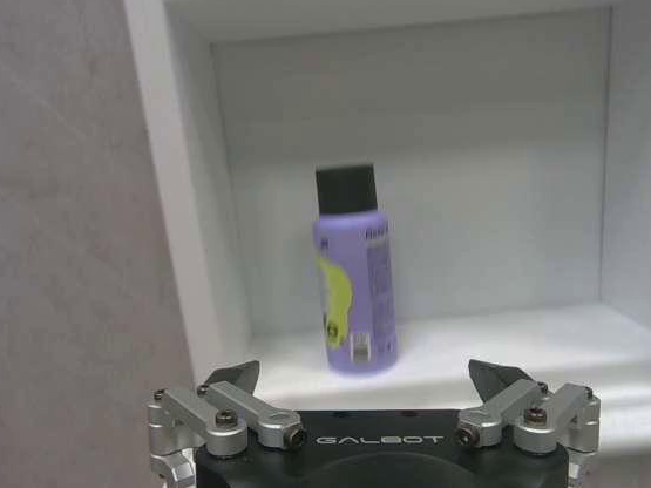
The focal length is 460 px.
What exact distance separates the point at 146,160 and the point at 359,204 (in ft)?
0.535

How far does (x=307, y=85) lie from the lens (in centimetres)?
30.7

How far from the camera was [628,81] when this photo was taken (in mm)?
292

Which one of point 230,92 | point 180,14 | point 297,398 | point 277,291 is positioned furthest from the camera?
point 277,291

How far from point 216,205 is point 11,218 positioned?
17.3 centimetres

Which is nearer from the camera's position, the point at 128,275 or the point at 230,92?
the point at 230,92

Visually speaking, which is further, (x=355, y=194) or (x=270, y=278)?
(x=270, y=278)

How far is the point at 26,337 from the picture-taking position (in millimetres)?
352

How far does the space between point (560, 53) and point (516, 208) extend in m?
0.105

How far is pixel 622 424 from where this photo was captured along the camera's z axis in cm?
23.8

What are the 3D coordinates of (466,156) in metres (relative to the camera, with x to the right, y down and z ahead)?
(0.097, -0.060, 0.318)

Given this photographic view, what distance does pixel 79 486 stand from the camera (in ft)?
1.246

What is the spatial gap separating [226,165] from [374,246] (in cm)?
12.1

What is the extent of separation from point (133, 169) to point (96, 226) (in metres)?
0.050

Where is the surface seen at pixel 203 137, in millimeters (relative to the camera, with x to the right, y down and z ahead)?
(-67, -59, 259)

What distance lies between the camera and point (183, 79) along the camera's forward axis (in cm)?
23.4

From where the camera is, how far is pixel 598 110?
0.314 m

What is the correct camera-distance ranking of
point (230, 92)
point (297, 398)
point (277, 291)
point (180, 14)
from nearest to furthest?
point (180, 14) → point (297, 398) → point (230, 92) → point (277, 291)

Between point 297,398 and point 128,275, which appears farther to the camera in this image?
point 128,275

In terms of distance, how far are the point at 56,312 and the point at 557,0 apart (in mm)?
397

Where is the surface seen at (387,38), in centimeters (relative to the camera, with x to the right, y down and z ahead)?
(4.0, -13.3, 30.0)

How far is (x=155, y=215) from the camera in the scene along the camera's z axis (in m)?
0.331

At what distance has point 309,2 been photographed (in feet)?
0.779
